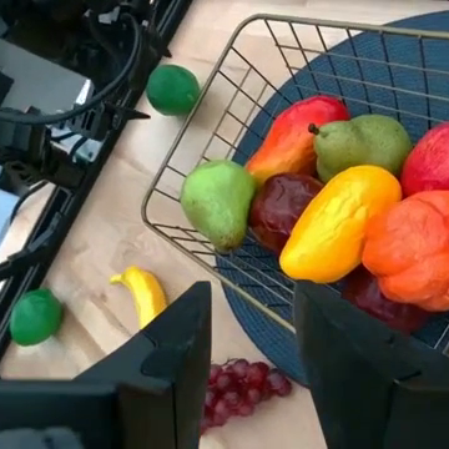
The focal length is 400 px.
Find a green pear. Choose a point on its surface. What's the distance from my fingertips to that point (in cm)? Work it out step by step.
Where the fingertips would meet: pixel (251, 295), depth ≈ 10.9 cm
Green pear: pixel (220, 198), depth ≈ 36.2 cm
Ahead = object depth − fingertip depth = 36.2 − 10.9 = 25.3 cm
Right of the fingertips ≈ -0.3 cm
Down from the fingertips ≈ -4.4 cm
Total distance = √(ahead² + right² + down²) = √(25.3² + (-0.3)² + (-4.4)²) = 25.7 cm
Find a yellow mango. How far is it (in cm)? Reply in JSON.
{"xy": [336, 225], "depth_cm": 28.5}
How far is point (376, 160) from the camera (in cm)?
32.6
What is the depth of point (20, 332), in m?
0.570
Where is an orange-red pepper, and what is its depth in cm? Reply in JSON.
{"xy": [432, 250], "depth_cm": 23.5}
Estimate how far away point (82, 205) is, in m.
0.666
